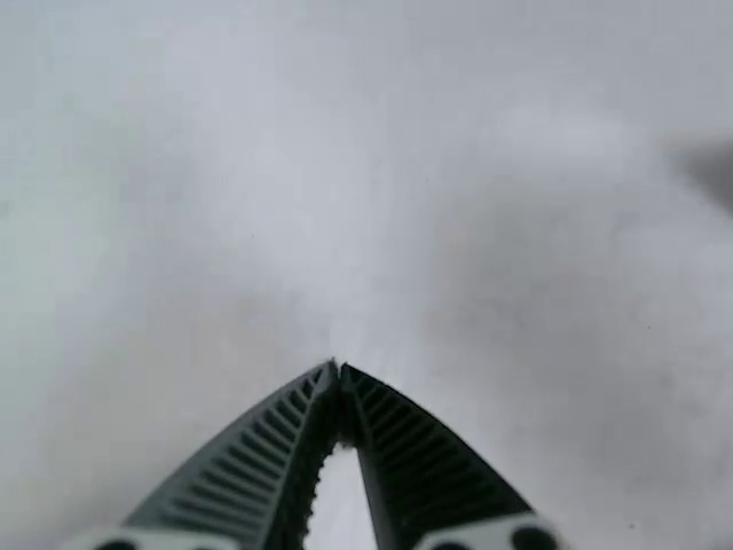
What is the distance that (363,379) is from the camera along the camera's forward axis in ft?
0.407

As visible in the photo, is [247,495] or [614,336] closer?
[247,495]

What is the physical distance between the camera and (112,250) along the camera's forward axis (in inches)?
7.27

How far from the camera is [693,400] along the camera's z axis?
0.526ft

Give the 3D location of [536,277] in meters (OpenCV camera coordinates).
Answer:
(0.060, 0.003, 0.173)

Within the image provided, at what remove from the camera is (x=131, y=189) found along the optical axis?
191 mm

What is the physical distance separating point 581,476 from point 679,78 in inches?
5.73

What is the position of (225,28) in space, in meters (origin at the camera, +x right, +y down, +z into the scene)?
(-0.052, -0.097, 0.211)

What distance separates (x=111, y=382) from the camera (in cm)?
17.3

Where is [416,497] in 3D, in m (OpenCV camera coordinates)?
(0.010, 0.038, 0.088)

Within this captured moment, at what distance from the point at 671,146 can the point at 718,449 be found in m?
0.101

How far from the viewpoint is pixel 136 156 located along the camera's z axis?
0.195m

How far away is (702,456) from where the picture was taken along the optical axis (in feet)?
0.513

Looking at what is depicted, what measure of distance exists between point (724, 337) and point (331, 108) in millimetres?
153

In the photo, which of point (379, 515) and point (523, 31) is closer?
point (379, 515)

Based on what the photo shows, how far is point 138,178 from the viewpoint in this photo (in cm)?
19.2

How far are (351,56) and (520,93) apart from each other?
66 millimetres

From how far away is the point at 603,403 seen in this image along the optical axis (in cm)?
16.2

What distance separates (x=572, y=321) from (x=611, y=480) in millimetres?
48

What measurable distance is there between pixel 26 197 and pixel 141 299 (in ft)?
0.201

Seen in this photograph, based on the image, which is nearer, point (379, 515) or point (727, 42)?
point (379, 515)
